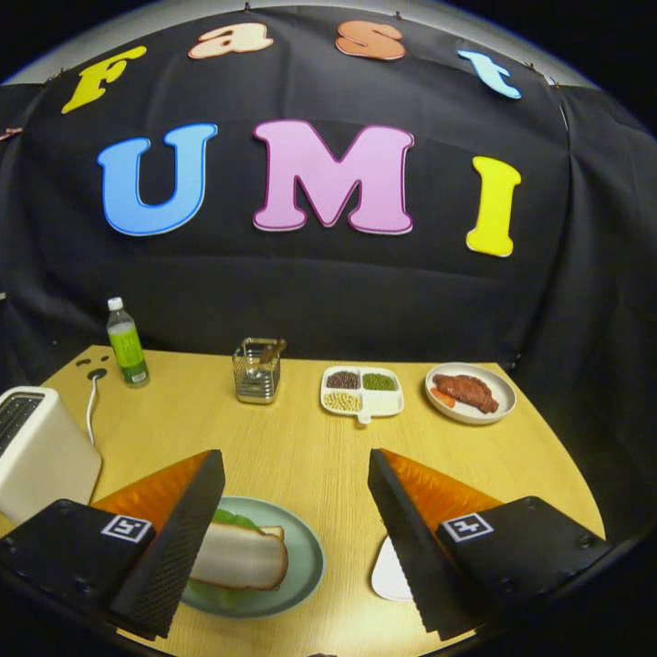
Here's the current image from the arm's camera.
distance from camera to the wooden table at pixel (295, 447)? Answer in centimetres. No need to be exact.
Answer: 44
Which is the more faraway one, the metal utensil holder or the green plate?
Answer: metal utensil holder
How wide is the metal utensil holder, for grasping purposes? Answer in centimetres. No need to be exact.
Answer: 9
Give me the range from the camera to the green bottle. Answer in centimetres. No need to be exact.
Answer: 53
